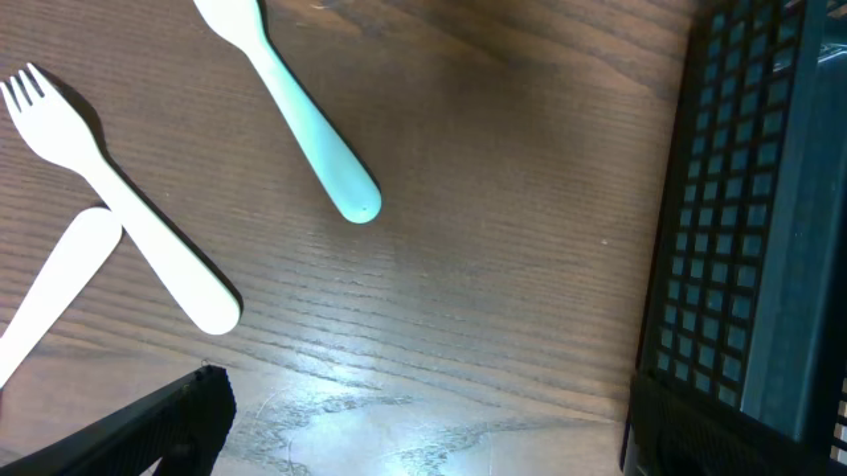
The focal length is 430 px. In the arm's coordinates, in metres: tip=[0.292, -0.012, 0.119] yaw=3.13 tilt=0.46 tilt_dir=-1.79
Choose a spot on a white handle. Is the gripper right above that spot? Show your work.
White handle: at (89, 239)
Going straight down, the gripper lands at: (400, 300)
Error right in the image ≈ -0.153 m
Error up in the image ≈ 0.031 m
Image right, in the arm's axes = (cos(yaw), sin(yaw)) = (cos(3.13), sin(3.13)) = (-1.000, 0.012)
Image up, in the arm's axes = (-sin(yaw), cos(yaw)) = (-0.012, -1.000)
Move = error right * image right + error up * image up = -0.153 * (-1.000, 0.012) + 0.031 * (-0.012, -1.000) = (0.153, -0.033) m
New position = tip + move = (0.292, -0.012) + (0.153, -0.033) = (0.445, -0.045) m
Length of the move = sqrt(0.153^2 + (-0.033)^2) = 0.157 m
Lined up (within 0.02 m)? 0.157 >= 0.02, so no
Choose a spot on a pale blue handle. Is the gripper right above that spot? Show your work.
Pale blue handle: at (348, 184)
Going straight down, the gripper lands at: (400, 300)
Error right in the image ≈ -0.027 m
Error up in the image ≈ 0.060 m
Image right, in the arm's axes = (cos(yaw), sin(yaw)) = (cos(3.13), sin(3.13)) = (-1.000, 0.012)
Image up, in the arm's axes = (-sin(yaw), cos(yaw)) = (-0.012, -1.000)
Move = error right * image right + error up * image up = -0.027 * (-1.000, 0.012) + 0.060 * (-0.012, -1.000) = (0.026, -0.060) m
New position = tip + move = (0.292, -0.012) + (0.026, -0.060) = (0.318, -0.072) m
Length of the move = sqrt(0.026^2 + (-0.060)^2) = 0.065 m
Lined up (within 0.02 m)? 0.065 >= 0.02, so no
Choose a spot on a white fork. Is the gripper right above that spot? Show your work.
White fork: at (50, 126)
Going straight down, the gripper lands at: (400, 300)
Error right in the image ≈ -0.167 m
Error up in the image ≈ 0.085 m
Image right, in the arm's axes = (cos(yaw), sin(yaw)) = (cos(3.13), sin(3.13)) = (-1.000, 0.012)
Image up, in the arm's axes = (-sin(yaw), cos(yaw)) = (-0.012, -1.000)
Move = error right * image right + error up * image up = -0.167 * (-1.000, 0.012) + 0.085 * (-0.012, -1.000) = (0.166, -0.087) m
New position = tip + move = (0.292, -0.012) + (0.166, -0.087) = (0.458, -0.099) m
Length of the move = sqrt(0.166^2 + (-0.087)^2) = 0.187 m
Lined up (within 0.02 m)? 0.187 >= 0.02, so no
